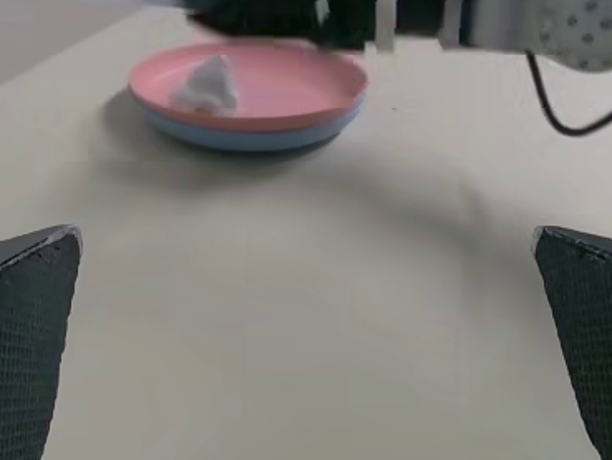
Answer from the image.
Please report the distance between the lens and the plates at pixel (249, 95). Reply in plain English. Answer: I'd say 54.4 cm.
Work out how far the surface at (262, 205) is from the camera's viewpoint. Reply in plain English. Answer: 41.4 cm.
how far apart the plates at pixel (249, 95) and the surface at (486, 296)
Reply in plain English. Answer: 28.1 cm or so.
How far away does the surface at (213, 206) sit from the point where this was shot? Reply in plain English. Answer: Close to 40.8 cm.
